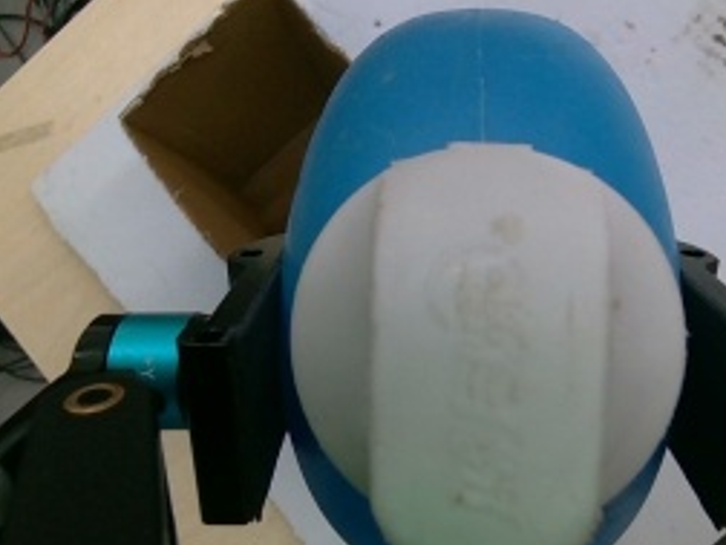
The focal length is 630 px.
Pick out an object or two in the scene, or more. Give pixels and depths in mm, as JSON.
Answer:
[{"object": "bottle", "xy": [476, 111], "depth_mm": 81}]

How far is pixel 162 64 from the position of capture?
1.612 feet

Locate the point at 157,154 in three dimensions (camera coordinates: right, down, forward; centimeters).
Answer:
(-9.9, -5.7, 30.9)

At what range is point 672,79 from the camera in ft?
1.331

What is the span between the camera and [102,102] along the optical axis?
19.63 inches

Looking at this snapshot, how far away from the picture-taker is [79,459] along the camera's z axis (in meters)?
0.062

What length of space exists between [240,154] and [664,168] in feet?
0.919

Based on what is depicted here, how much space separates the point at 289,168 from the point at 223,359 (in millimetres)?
380

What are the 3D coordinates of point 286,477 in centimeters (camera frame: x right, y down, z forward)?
(-5.3, 14.5, 44.9)

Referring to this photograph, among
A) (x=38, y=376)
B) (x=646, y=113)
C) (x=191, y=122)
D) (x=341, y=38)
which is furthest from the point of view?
(x=38, y=376)

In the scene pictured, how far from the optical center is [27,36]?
1.276 m

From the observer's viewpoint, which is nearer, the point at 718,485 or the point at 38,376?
the point at 718,485

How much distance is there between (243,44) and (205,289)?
0.651 ft

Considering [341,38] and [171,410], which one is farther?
[341,38]

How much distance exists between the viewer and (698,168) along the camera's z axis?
39.9 cm

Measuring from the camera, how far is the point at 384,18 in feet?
1.453

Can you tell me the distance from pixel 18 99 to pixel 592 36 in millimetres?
440

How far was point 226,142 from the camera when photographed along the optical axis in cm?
38.7
